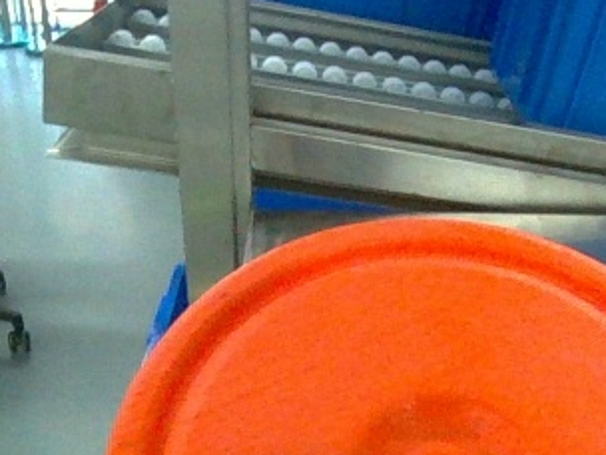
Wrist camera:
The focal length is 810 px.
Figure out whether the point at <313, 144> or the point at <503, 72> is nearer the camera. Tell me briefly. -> Should be the point at <313, 144>.
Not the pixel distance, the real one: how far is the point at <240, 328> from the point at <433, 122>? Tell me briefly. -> Close to 0.738 m.
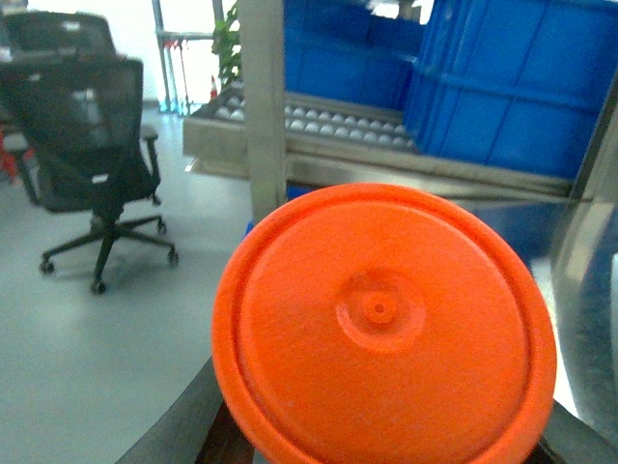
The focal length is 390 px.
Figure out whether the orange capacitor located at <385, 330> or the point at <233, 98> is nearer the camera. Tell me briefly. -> Should be the orange capacitor located at <385, 330>.
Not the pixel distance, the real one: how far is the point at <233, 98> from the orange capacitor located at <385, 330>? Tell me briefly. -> Close to 1.119 m.
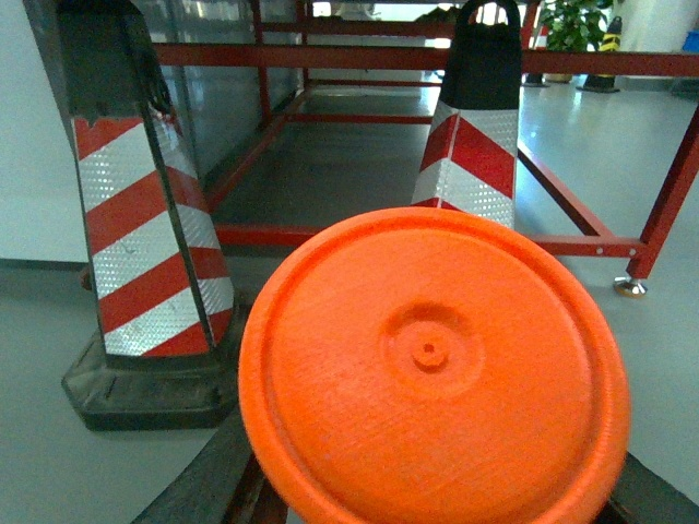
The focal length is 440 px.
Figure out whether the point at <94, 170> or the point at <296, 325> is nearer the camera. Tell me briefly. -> Should be the point at <296, 325>.
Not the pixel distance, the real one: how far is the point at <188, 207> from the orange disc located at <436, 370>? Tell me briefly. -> Close to 0.729 m.
